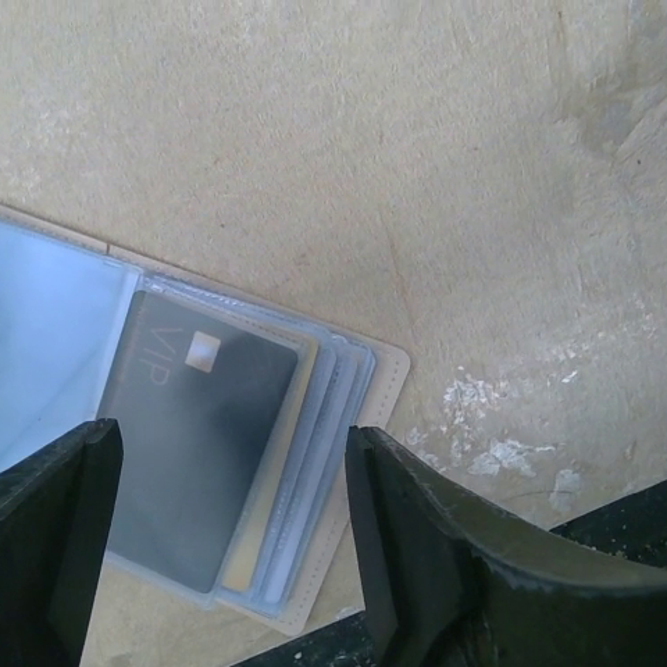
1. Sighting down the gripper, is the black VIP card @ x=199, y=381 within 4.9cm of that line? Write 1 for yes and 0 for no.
1
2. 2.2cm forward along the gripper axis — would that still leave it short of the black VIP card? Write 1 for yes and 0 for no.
1
